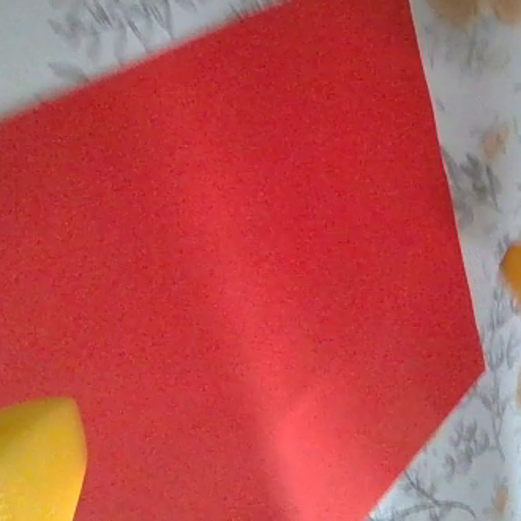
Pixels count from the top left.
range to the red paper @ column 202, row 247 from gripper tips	0.089 m
